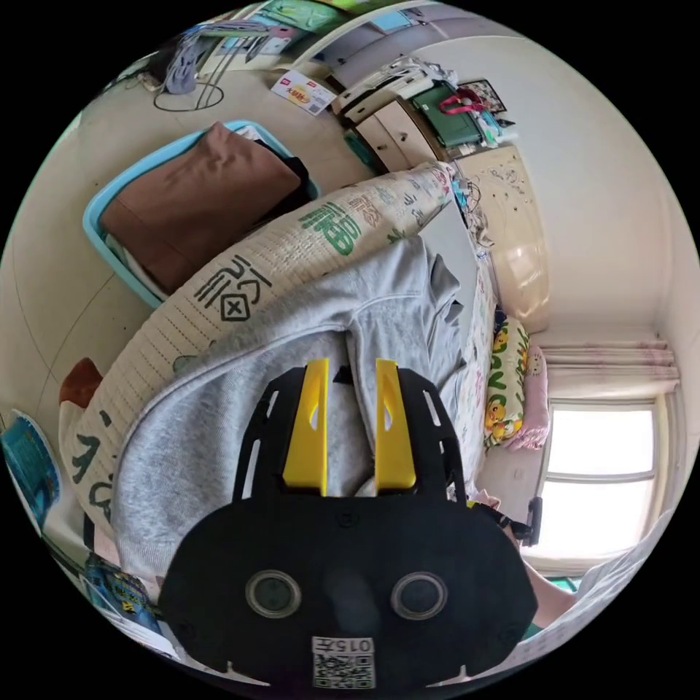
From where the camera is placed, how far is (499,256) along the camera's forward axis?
1.546m

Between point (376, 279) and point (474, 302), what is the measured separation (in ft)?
3.009

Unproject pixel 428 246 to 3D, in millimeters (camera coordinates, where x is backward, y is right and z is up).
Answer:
(-514, 220, 315)

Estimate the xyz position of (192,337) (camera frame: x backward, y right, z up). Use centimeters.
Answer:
(-16.0, -15.1, 1.9)

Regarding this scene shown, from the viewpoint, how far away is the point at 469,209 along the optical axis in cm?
106.0

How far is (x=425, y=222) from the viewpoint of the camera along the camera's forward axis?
56.3 centimetres

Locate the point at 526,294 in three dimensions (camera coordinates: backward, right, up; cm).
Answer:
(-170.3, 192.1, 68.9)

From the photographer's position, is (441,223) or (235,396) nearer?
(235,396)

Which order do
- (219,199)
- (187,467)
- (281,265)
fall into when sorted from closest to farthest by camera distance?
(187,467) < (281,265) < (219,199)

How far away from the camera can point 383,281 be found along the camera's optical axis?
0.322 meters

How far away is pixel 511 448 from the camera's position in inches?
54.34

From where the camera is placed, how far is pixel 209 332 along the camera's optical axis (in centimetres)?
17.0

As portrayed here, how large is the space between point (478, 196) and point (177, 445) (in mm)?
1852

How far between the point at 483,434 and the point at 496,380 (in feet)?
1.461

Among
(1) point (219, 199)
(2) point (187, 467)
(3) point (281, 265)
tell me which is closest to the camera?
(2) point (187, 467)

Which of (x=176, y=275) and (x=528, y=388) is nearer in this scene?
(x=176, y=275)

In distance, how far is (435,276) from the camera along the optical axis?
18.68 inches

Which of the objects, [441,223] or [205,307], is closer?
[205,307]

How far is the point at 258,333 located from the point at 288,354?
0.134 feet

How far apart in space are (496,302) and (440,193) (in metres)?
1.409

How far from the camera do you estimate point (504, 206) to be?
116.3cm

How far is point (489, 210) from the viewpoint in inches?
49.04

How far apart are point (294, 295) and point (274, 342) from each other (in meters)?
0.063
